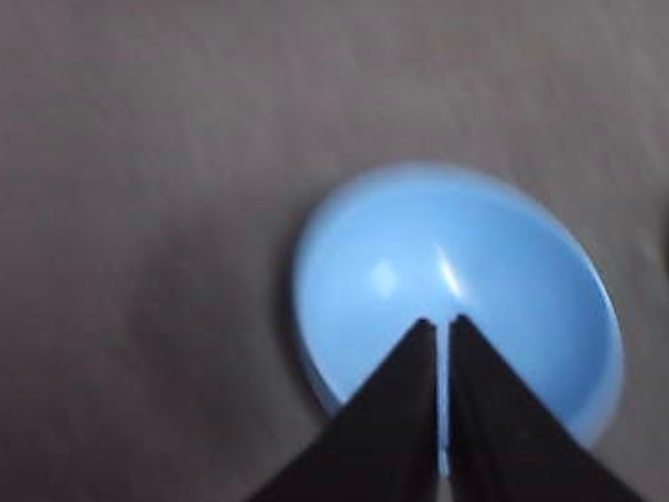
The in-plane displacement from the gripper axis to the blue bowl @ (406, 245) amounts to 1.8 centimetres to the left and 11.2 centimetres down.
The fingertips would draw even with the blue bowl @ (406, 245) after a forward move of 24.3 centimetres.
